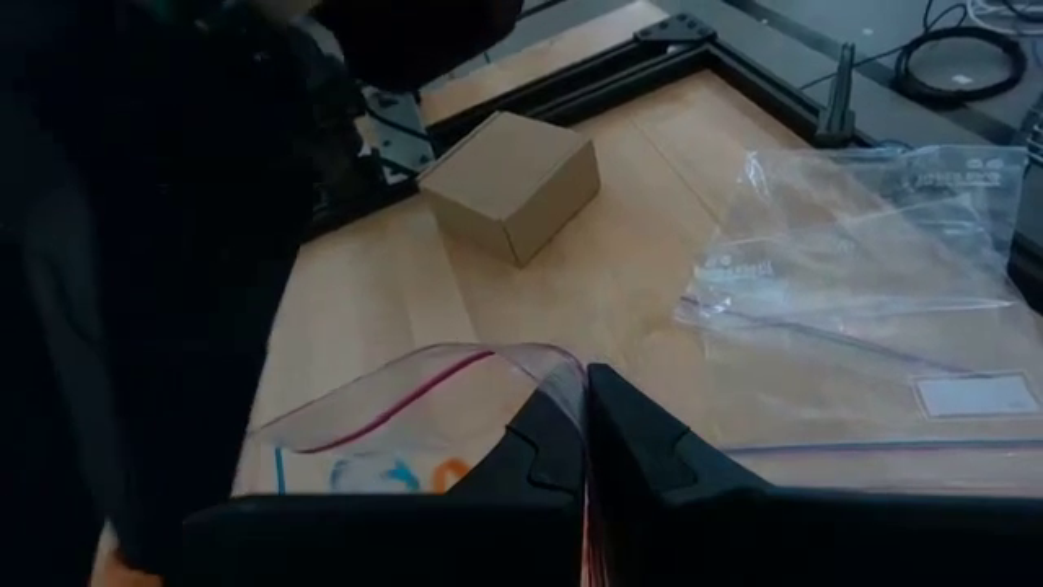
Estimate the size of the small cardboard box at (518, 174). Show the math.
True size ≈ 12.2 cm
Edge pixels: (457, 235), (565, 129)
Size in the image = sqrt((565 - 457)^2 + (235 - 129)^2) = 151 px
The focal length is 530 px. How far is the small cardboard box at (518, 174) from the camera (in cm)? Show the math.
Depth = focal length * true size / size in the image = 530 * 12.2 / 151 = 42.8 cm
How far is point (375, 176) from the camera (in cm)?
50.7
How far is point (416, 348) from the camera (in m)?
0.393
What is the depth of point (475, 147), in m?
0.443
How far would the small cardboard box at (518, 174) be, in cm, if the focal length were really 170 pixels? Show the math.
Depth = focal length * true size / size in the image = 170 * 12.2 / 151 = 13.7 cm
